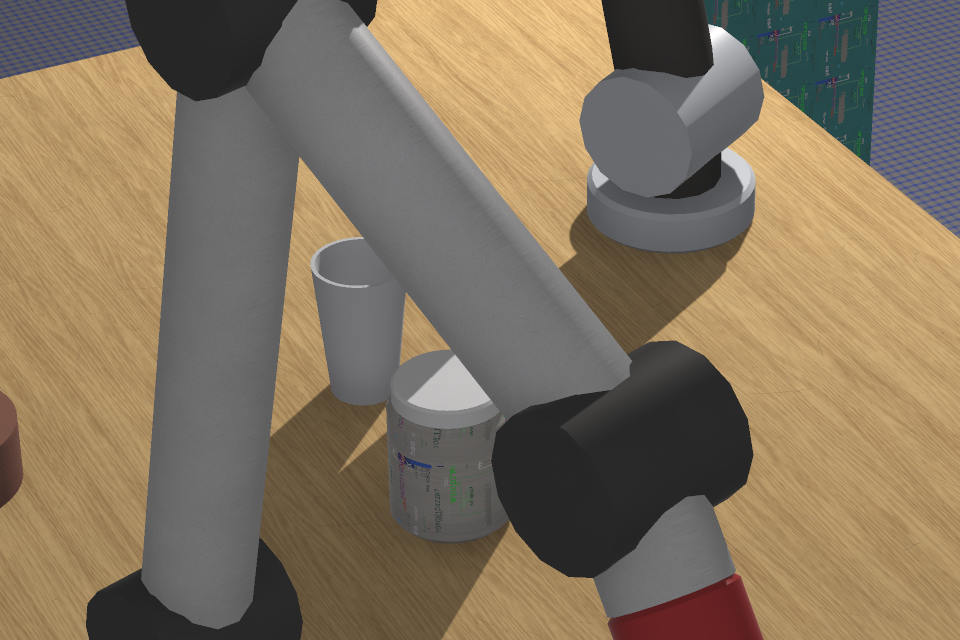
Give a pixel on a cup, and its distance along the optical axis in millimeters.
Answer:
(358, 319), 2310 millimeters

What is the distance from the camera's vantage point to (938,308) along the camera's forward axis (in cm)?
245.6

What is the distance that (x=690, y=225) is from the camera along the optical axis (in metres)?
2.513

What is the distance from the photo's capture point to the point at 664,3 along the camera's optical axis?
245.6 centimetres

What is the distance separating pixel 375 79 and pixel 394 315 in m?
0.743

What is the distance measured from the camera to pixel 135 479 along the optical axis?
2.284m

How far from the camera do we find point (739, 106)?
8.260 ft

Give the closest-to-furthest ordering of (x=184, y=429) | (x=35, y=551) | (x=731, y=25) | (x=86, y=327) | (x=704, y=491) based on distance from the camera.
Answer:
1. (x=704, y=491)
2. (x=184, y=429)
3. (x=35, y=551)
4. (x=86, y=327)
5. (x=731, y=25)

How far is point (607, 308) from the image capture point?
2463 mm

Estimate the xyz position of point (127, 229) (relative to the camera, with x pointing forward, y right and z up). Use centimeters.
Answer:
(257.4, -27.7, 7.1)

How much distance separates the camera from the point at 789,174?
2630mm

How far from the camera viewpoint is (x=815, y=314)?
8.043 feet

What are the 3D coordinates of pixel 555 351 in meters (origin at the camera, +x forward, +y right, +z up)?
(1.562, 0.036, -0.015)

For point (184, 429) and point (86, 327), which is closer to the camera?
point (184, 429)

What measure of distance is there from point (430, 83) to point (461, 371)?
24.51 inches

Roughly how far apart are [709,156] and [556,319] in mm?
956

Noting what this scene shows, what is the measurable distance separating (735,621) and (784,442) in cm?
75.7

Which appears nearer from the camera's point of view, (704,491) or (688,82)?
(704,491)
